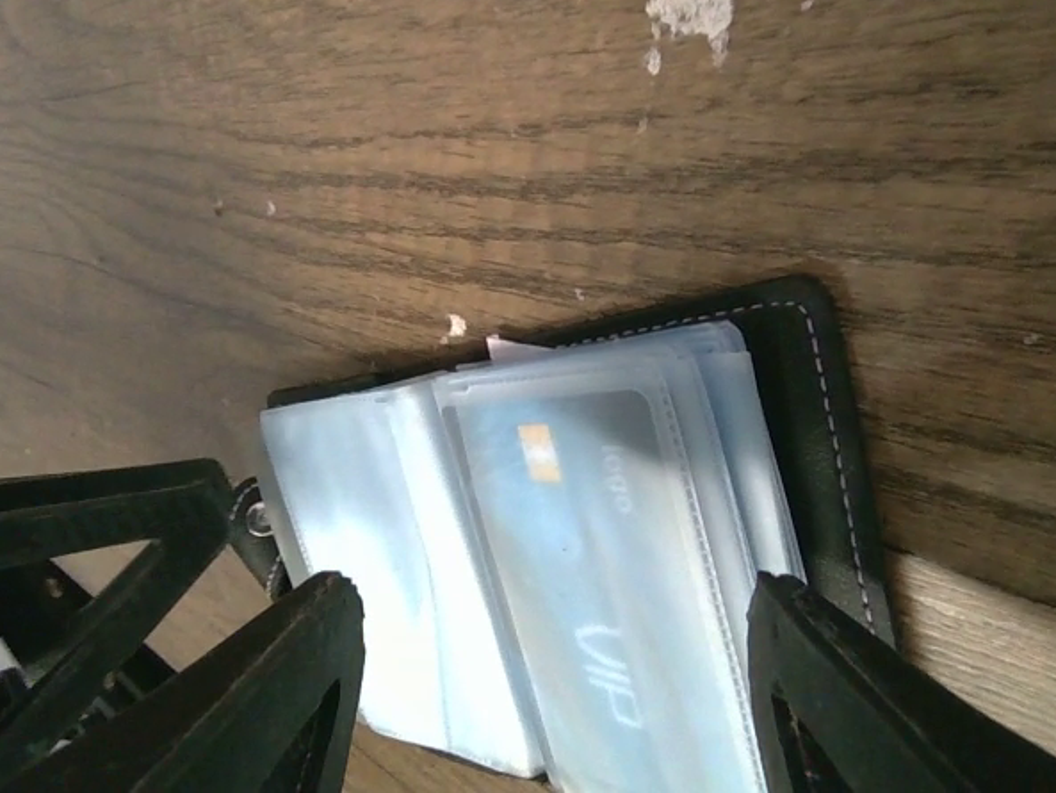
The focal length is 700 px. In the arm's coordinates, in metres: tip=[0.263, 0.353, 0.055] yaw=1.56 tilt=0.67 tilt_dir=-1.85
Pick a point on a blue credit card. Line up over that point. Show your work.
Blue credit card: pixel (601, 580)
Where the gripper would land: (645, 545)
Error right in the image ≈ -0.008 m
Error up in the image ≈ -0.010 m
Image right, in the arm's axes = (cos(yaw), sin(yaw)) = (cos(1.56), sin(1.56)) = (0.011, 1.000)
Image up, in the arm's axes = (-sin(yaw), cos(yaw)) = (-1.000, 0.011)
Move = error right · image right + error up · image up = -0.008 · (0.011, 1.000) + (-0.010) · (-1.000, 0.011) = (0.010, -0.008) m
Target = tip + move = (0.263, 0.353) + (0.010, -0.008) = (0.273, 0.345) m
Distance to move = √(0.010² + (-0.008)²) = 0.013 m
Lined up before the move (within 0.02 m)? 0.013 < 0.02, so yes
